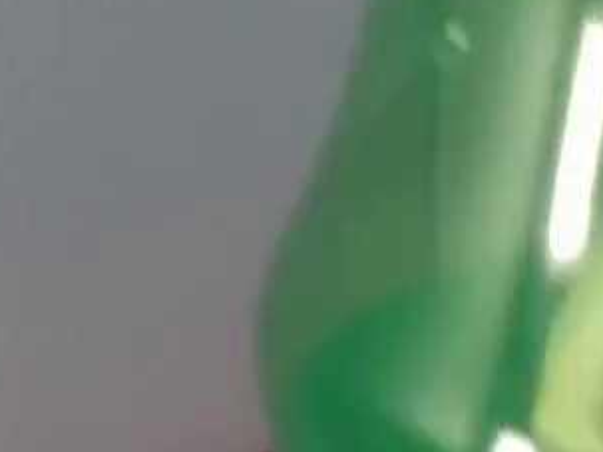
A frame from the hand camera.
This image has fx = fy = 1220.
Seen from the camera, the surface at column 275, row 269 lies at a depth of 11.3 in.
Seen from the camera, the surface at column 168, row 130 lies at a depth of 10.3 in.
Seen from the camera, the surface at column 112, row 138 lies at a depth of 10.1 in.
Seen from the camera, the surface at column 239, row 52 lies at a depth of 10.4 in.
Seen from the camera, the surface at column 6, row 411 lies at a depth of 10.6 in.
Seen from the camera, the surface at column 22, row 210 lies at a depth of 10.0 in.
